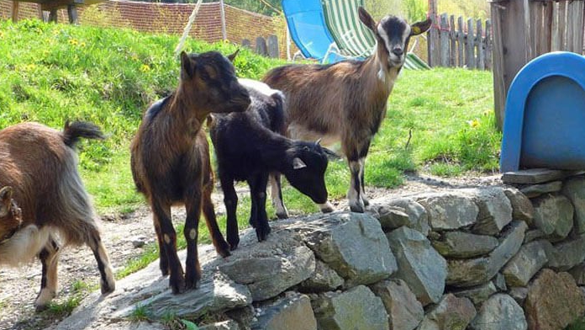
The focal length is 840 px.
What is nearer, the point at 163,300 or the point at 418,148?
the point at 163,300

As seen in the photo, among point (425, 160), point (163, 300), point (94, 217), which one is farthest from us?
point (425, 160)

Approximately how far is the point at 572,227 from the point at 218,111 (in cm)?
332

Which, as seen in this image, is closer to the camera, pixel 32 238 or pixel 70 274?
pixel 32 238

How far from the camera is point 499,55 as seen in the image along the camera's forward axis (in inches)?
286

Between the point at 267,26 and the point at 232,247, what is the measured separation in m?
21.4

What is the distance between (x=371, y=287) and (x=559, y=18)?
12.7 feet

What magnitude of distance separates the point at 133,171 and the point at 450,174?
9.95 ft

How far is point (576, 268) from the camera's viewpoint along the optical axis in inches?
243

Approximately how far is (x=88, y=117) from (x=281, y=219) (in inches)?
141

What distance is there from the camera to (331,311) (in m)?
4.47

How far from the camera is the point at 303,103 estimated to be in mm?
6226

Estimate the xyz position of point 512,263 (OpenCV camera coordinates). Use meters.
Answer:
(1.48, 0.67, 5.67)

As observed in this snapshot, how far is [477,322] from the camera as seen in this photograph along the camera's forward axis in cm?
539

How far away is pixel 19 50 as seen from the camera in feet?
29.8

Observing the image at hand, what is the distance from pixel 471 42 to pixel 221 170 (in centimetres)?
1358

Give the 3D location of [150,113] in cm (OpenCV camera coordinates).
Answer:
(-70, -26, 421)

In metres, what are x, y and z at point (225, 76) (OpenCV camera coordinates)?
(-0.31, -0.41, 3.89)

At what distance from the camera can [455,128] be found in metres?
8.05

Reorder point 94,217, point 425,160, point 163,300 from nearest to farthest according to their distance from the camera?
point 163,300 < point 94,217 < point 425,160

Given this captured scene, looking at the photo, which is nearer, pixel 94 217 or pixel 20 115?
pixel 94 217

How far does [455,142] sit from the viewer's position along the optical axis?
7198mm

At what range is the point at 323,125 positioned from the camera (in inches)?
241
